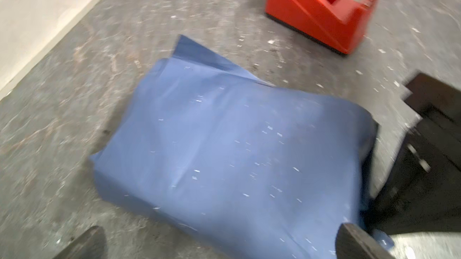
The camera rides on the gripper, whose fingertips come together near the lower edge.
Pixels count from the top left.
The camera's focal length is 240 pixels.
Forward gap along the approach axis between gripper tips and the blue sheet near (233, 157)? Approximately 8.7 centimetres
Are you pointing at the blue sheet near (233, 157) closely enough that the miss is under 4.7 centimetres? Yes
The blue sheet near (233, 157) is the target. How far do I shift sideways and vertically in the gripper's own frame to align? Right: 0.9 centimetres and down: 2.6 centimetres
